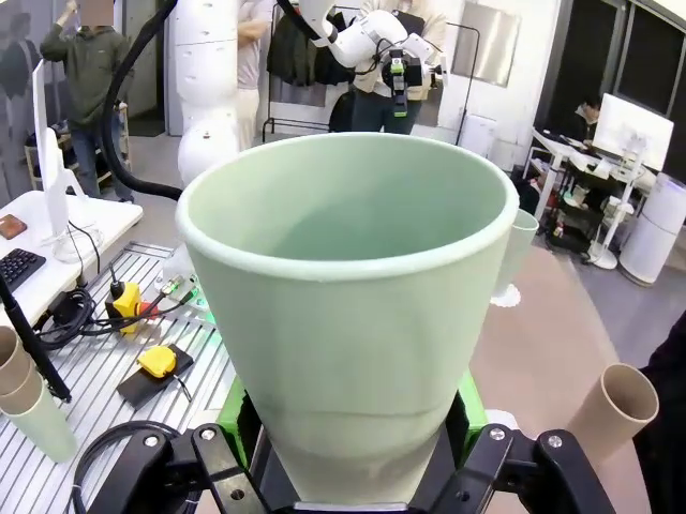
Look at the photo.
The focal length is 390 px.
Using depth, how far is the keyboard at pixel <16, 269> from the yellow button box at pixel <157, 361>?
~0.485 m
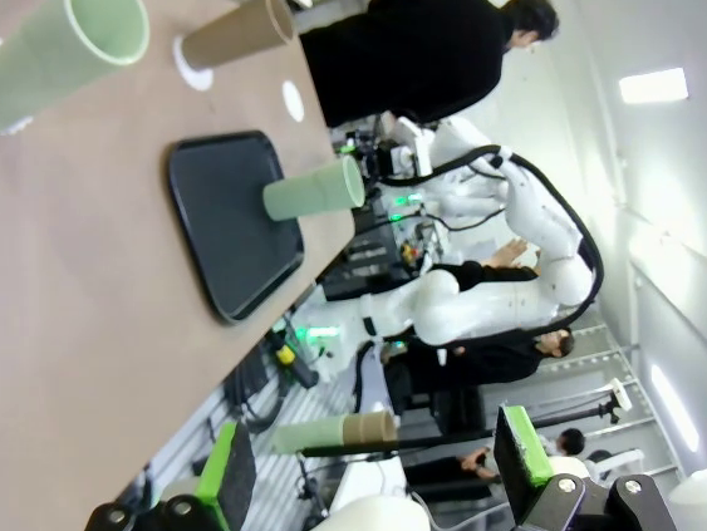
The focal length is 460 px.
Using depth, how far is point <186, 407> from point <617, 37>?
~3.853 m
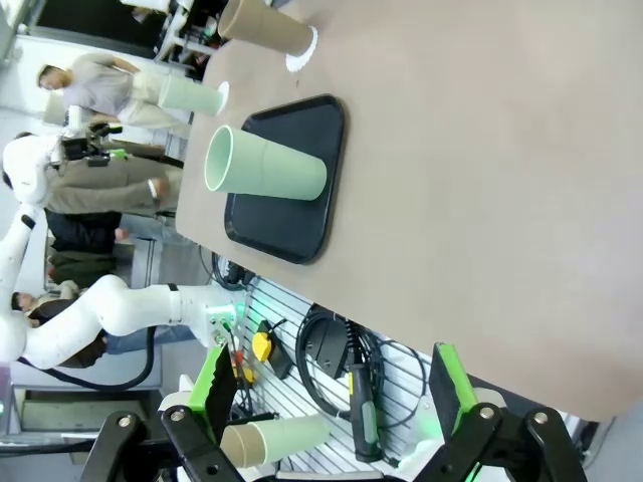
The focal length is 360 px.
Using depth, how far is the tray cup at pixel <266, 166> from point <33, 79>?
~4.429 m
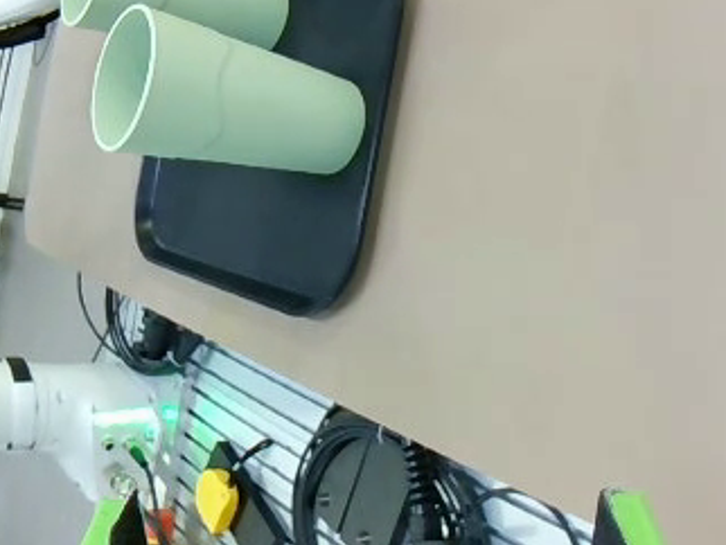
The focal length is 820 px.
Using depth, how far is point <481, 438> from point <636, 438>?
~0.097 m
